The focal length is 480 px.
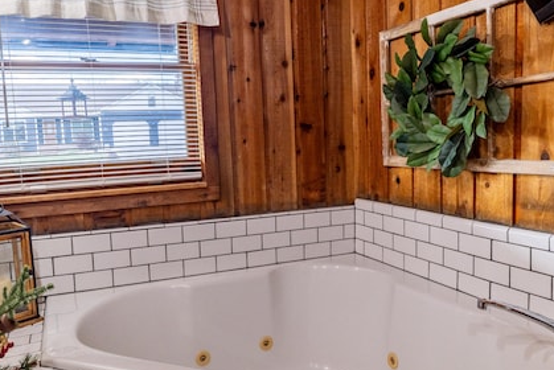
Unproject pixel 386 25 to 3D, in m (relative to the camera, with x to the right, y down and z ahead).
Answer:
(0.50, -0.72, 2.19)

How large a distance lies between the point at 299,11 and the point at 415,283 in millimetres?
1385

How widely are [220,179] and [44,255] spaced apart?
830 mm

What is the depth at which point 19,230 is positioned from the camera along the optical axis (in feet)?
5.36

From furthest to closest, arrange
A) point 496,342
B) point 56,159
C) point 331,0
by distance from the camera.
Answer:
point 331,0
point 56,159
point 496,342

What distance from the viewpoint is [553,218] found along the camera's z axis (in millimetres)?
1554

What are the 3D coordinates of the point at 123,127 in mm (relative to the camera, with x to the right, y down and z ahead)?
(-678, -253, 2088)

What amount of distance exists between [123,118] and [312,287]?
1171 mm

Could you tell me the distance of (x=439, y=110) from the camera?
6.30ft

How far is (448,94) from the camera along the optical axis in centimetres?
187

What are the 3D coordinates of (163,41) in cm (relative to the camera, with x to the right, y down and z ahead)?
(-51, -64, 213)

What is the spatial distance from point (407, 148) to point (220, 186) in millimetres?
874

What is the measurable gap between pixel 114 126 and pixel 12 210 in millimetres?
543

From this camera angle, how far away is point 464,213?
1881 millimetres

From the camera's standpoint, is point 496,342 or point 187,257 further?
point 187,257

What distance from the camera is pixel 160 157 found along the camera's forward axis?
2.16 m

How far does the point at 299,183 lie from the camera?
2399mm

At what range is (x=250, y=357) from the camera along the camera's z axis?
2.17 meters

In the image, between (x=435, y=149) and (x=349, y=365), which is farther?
(x=349, y=365)

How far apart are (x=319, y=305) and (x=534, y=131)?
120 cm

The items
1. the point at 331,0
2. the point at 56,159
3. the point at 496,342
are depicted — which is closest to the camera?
the point at 496,342

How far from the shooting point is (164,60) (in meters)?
2.14
